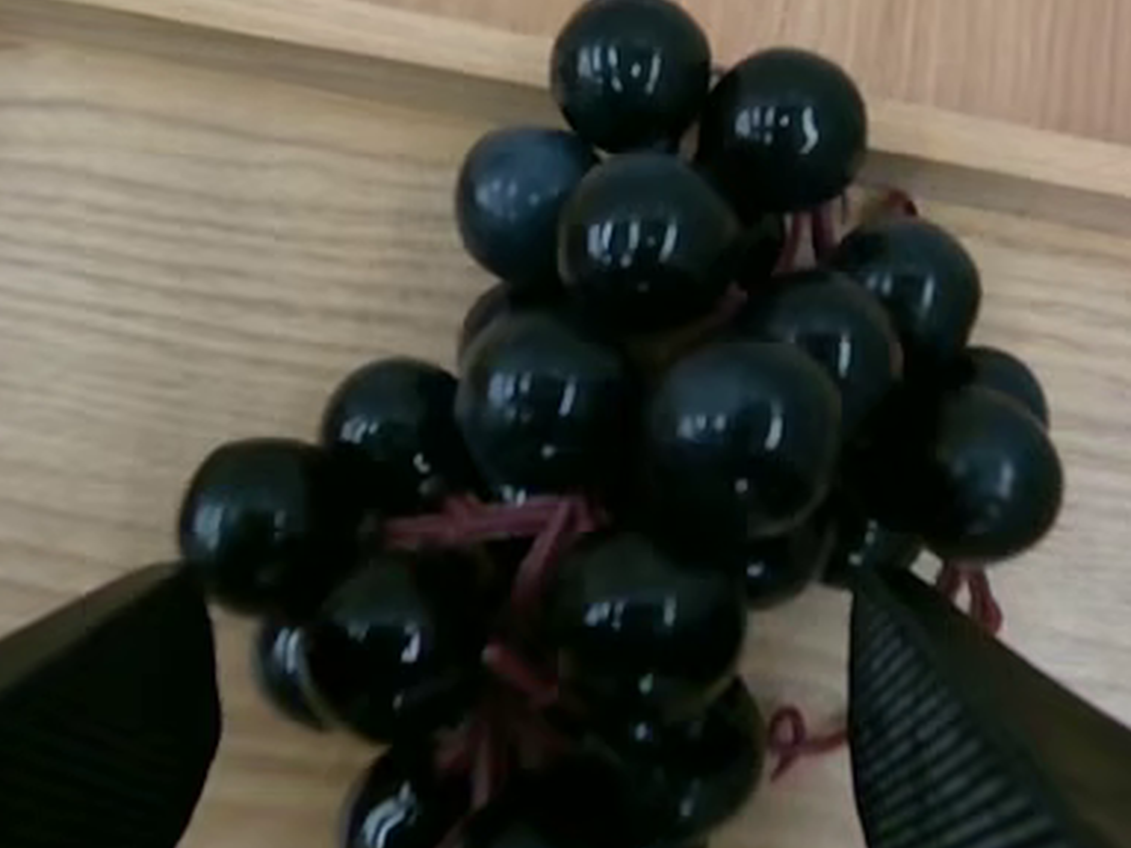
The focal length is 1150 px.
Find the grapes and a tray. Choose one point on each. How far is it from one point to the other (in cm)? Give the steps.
Grapes: pixel (657, 412), depth ≈ 11.5 cm
Tray: pixel (4, 240), depth ≈ 16.6 cm
Difference in the image plane ≈ 9.7 cm
Depth difference = 16.6 − 11.5 = 5.1 cm
Total distance = √(difference in the image plane² + depth difference²) = √(9.7² + 5.1²) = 11.0 cm
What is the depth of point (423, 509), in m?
0.134
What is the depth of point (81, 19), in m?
0.165
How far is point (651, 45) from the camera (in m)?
0.136
